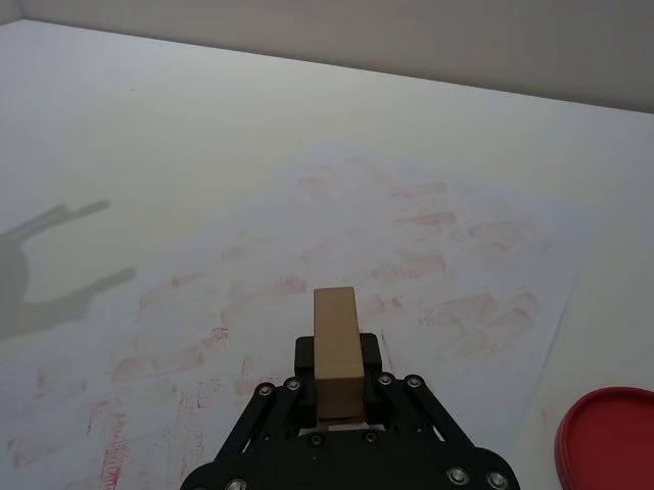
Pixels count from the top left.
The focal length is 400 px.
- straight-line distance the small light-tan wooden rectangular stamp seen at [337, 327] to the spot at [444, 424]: 5.4 centimetres
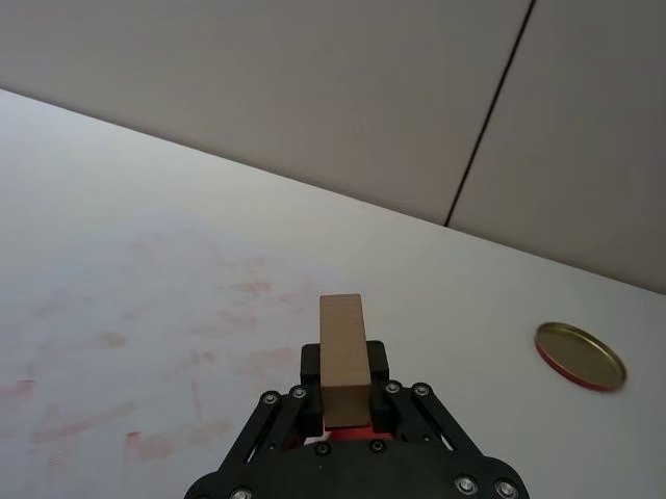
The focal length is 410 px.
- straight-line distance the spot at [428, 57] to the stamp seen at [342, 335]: 32.9 centimetres
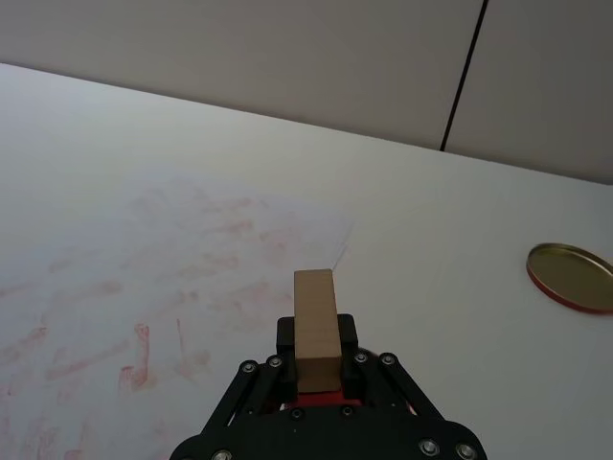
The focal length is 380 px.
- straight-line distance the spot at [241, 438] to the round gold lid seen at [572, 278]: 27.0 centimetres
